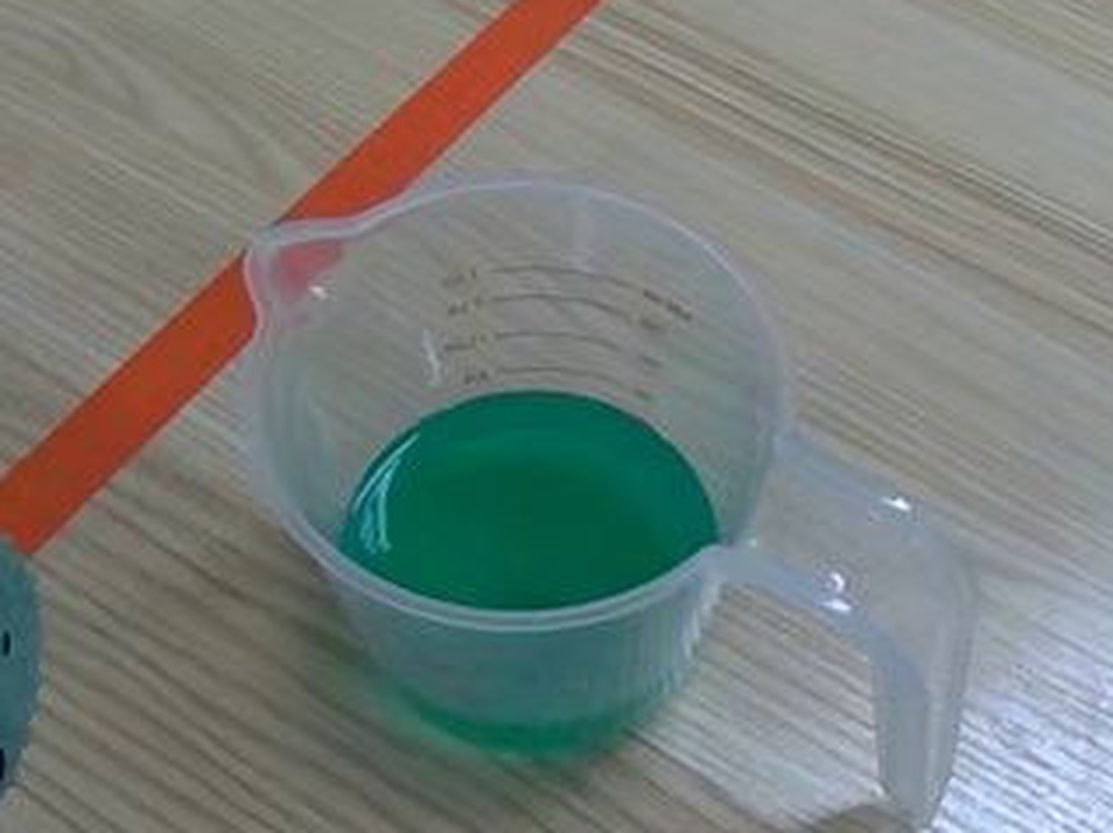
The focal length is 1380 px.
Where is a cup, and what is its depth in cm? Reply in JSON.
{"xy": [477, 288], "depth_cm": 27.0}
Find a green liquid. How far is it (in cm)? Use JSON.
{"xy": [526, 498], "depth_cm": 30.0}
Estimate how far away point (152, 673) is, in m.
0.291
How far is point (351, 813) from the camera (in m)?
0.281
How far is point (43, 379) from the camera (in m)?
0.325
